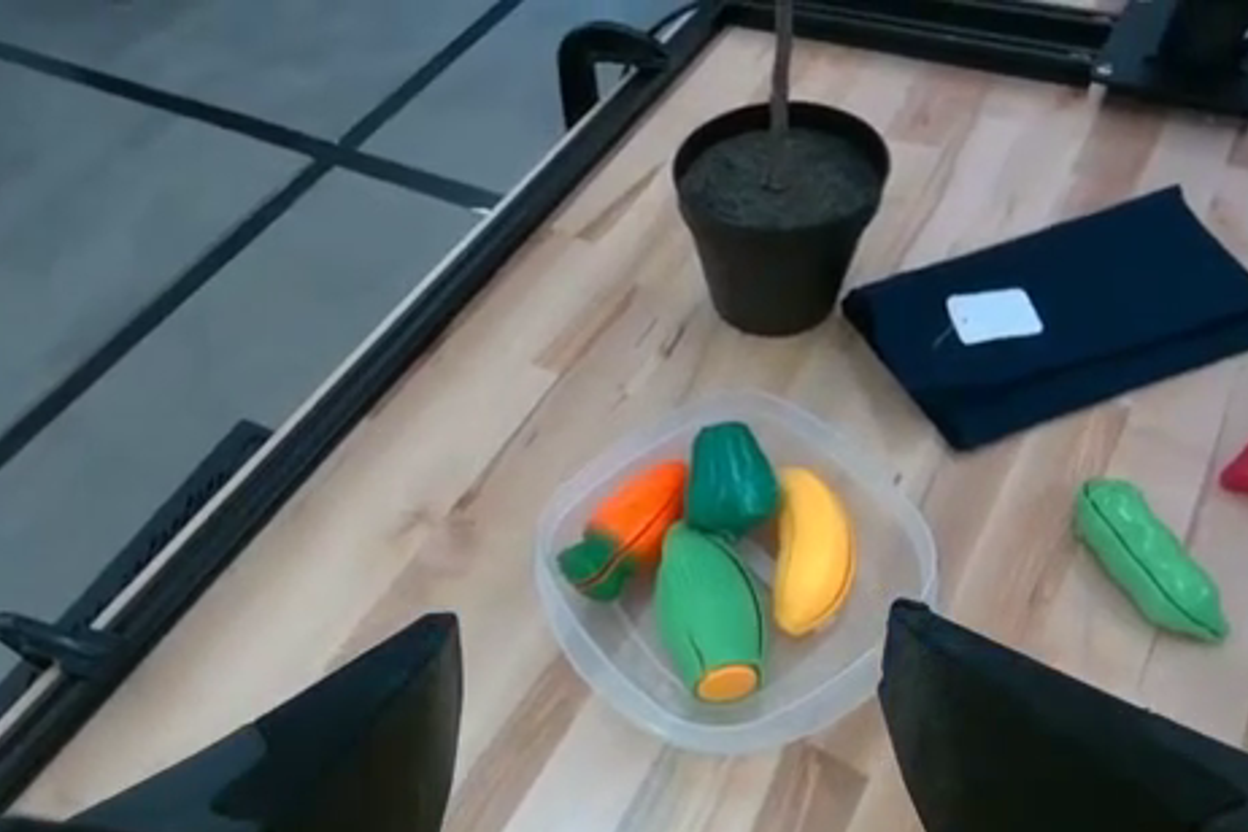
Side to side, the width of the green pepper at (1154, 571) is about 3 centimetres.
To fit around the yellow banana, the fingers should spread 4 centimetres.
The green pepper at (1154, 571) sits 41 centimetres from the camera.
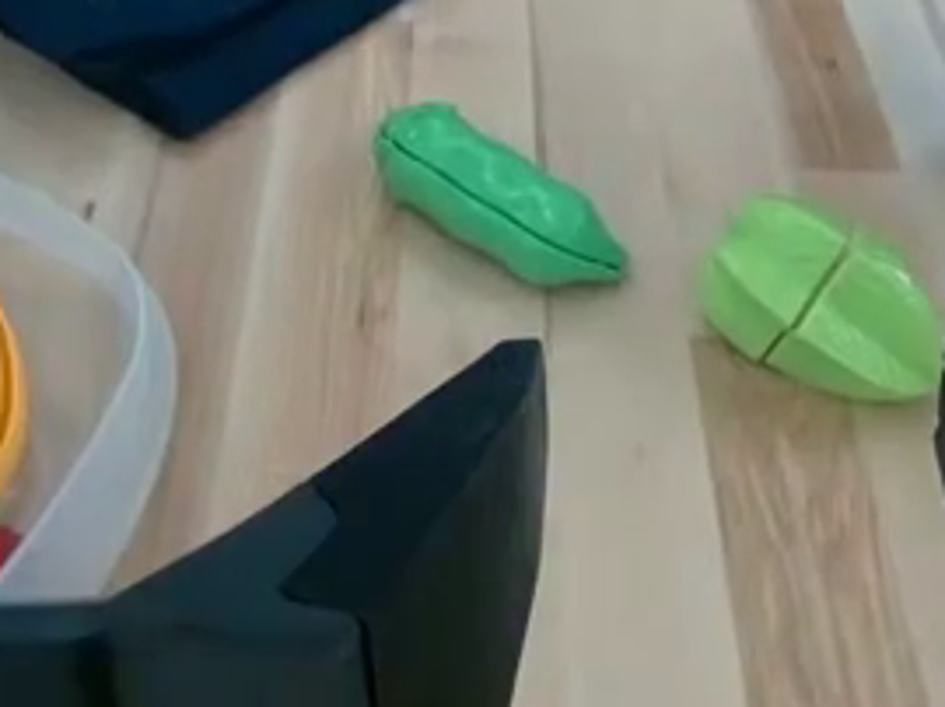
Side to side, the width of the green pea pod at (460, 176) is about 3 centimetres.
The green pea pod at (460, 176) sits 35 centimetres from the camera.
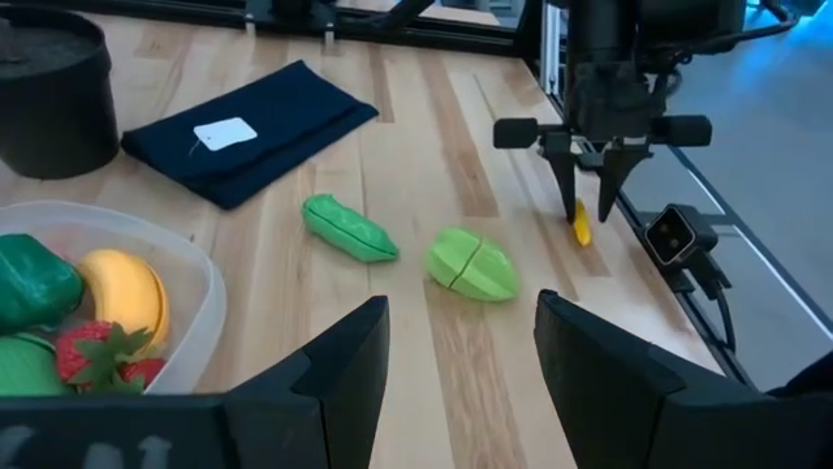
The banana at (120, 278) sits 26 centimetres from the camera.
